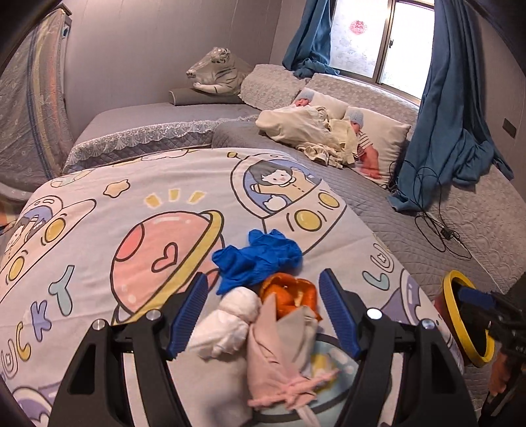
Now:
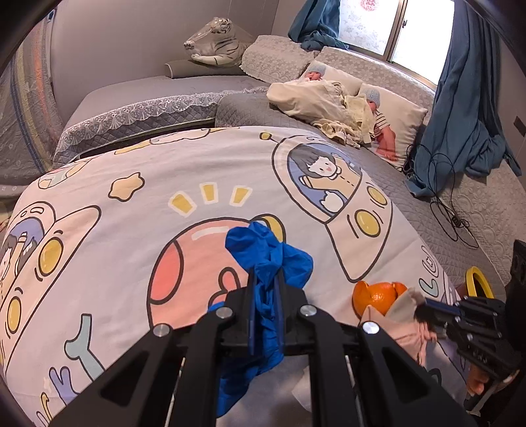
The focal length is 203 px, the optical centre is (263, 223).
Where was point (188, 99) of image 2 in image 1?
[187, 126]
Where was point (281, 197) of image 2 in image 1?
[229, 199]
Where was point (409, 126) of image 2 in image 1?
[392, 143]
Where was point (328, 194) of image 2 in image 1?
[273, 197]
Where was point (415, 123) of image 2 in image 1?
[398, 140]
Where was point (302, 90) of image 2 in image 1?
[286, 116]
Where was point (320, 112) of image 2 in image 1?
[303, 136]
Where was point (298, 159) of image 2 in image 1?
[255, 171]
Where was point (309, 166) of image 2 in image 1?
[264, 177]
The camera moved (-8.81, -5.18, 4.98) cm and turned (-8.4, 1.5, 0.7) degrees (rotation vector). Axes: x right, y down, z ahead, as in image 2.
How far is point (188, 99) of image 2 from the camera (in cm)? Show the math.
In image 1: (187, 126)
Lens distortion: too large to triangulate
Depth by eye ≈ 90.1 cm
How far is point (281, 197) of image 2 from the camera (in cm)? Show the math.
In image 1: (229, 199)
Lens distortion: small
Corrected for the turn = (229, 199) rotated by (8.4, -1.5, -0.7) degrees = (222, 168)
Parallax in x = 222 − 281 = -59 px
Pixels from centre = 222 − 263 = -41 px
Depth = (focal length × move right − pixels from centre × move ahead) / parallax = (203 × (-8.81) − (-41) × 4.98) / (-59) = (-1788.43 − (-204.18)) / (-59) = -1584.25 / (-59) = 26.9 cm
